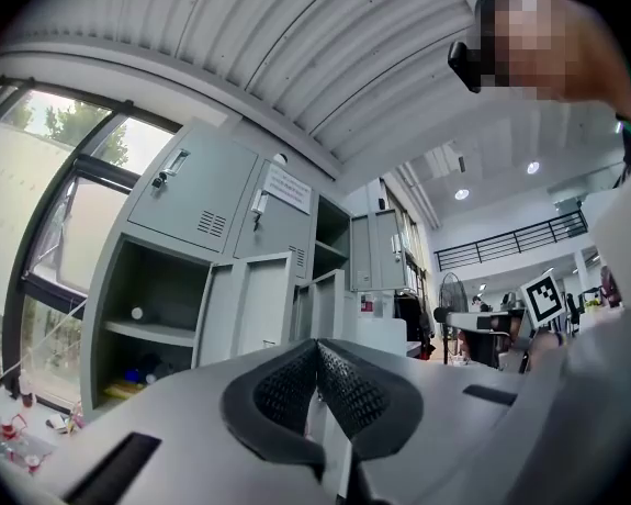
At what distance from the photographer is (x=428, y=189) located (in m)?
4.716

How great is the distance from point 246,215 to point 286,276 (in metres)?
0.324

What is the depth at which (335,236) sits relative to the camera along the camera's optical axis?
1029 millimetres

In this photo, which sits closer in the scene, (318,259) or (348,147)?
(318,259)

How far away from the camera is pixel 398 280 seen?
0.672m

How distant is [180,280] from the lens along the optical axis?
1.914ft

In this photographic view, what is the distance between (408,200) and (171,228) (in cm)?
585.6

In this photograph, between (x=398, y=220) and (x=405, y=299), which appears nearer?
(x=398, y=220)

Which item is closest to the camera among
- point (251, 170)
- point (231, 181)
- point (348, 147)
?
point (231, 181)

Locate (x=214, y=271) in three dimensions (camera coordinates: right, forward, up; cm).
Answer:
(-26.2, 38.9, -4.8)

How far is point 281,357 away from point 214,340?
1.252 feet

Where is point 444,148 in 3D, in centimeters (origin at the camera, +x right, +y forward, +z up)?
(347.8, 342.9, 283.7)

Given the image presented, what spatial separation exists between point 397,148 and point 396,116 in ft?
1.111

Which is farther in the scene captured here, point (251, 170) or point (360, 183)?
point (360, 183)

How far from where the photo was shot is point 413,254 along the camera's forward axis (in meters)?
4.695

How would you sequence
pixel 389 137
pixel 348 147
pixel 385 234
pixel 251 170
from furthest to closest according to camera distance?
pixel 348 147 > pixel 389 137 > pixel 385 234 > pixel 251 170

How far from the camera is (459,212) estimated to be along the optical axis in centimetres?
508.4

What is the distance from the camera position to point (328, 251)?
0.825 meters

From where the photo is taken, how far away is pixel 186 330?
1.601ft

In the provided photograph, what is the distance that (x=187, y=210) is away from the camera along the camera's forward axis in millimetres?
374

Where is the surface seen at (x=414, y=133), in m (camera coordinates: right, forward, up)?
(0.852, 1.151, 1.040)

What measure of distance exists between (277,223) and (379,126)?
1.558 metres

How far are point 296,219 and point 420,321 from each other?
213.5cm
